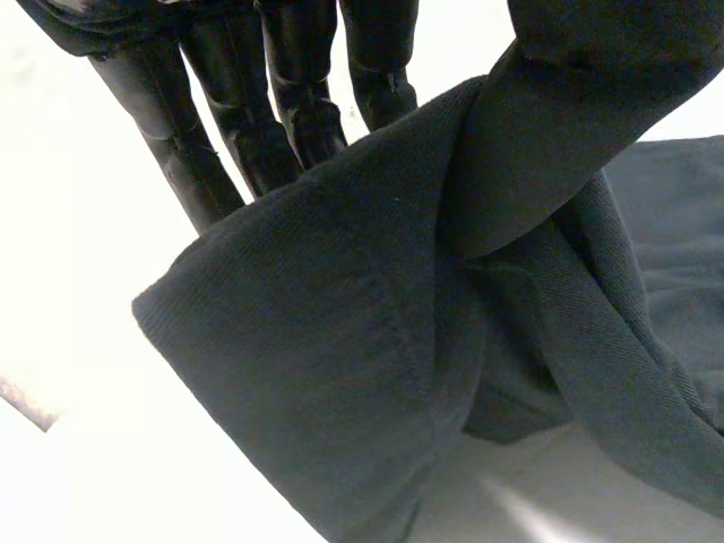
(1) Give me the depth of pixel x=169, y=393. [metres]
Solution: The depth is 0.602 metres.
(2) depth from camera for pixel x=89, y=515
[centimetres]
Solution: Looks like 48.1 centimetres.
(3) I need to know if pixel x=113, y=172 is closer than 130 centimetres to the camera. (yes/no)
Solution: Yes
